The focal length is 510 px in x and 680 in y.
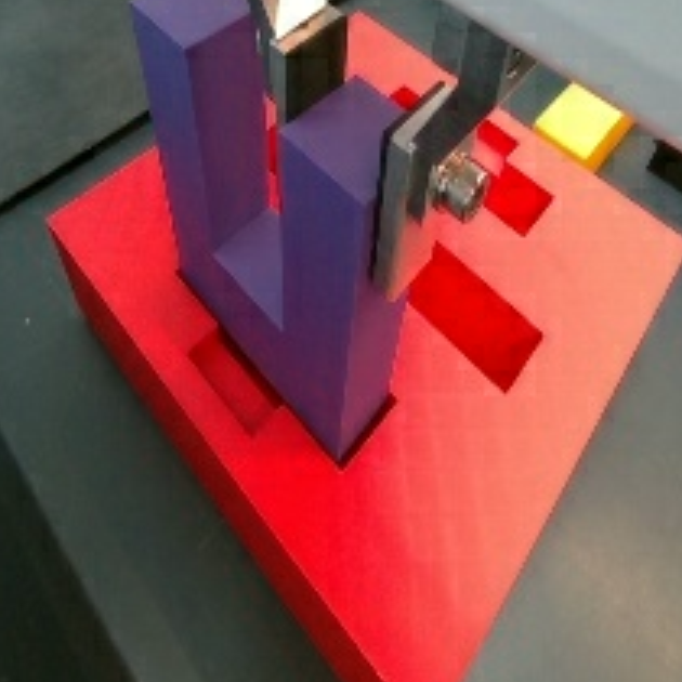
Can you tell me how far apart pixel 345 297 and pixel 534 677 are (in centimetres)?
15.5

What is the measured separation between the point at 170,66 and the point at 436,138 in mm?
94

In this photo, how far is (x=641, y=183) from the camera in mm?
370

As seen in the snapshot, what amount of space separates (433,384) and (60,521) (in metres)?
0.172

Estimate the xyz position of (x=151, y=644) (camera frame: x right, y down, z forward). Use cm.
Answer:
(-7.8, 9.3, 20.6)

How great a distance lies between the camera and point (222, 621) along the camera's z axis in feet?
0.696

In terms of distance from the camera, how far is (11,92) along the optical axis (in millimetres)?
302

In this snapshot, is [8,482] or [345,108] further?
[8,482]

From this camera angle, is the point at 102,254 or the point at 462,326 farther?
the point at 462,326

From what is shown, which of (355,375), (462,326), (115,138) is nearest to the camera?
(355,375)

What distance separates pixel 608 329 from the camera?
23.4 centimetres

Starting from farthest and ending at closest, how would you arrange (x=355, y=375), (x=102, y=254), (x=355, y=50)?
(x=355, y=50)
(x=102, y=254)
(x=355, y=375)

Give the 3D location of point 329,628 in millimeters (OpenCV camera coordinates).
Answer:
(-4, 76, 181)

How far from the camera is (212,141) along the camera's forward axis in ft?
0.560

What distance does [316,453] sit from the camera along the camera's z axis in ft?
0.635

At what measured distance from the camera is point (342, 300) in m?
0.145

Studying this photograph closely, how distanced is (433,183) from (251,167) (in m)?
0.097

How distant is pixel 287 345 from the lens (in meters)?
0.183

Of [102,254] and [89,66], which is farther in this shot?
[89,66]

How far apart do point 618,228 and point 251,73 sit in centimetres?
19.9

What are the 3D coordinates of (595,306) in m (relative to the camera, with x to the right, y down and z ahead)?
(0.118, -0.012, 0.239)

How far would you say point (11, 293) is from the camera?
27.9cm

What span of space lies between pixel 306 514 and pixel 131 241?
12.9 centimetres
